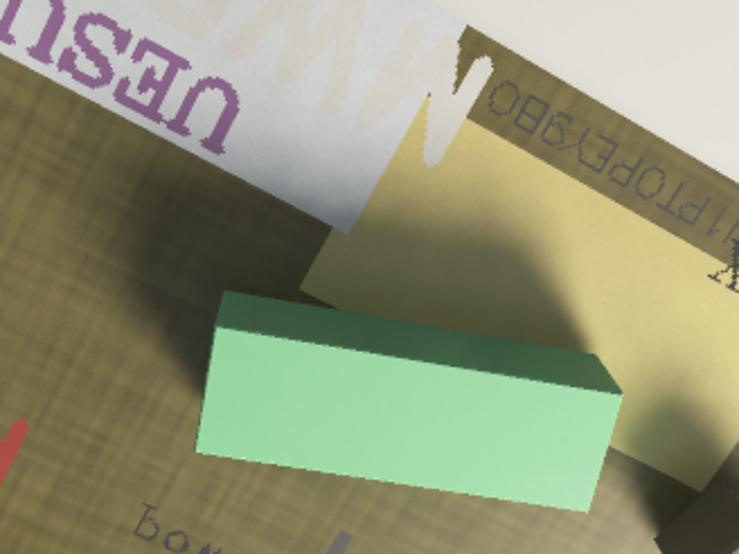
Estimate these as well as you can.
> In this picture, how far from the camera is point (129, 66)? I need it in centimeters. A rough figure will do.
22
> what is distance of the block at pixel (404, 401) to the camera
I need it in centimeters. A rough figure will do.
22
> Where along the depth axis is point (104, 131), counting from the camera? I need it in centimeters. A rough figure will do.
22
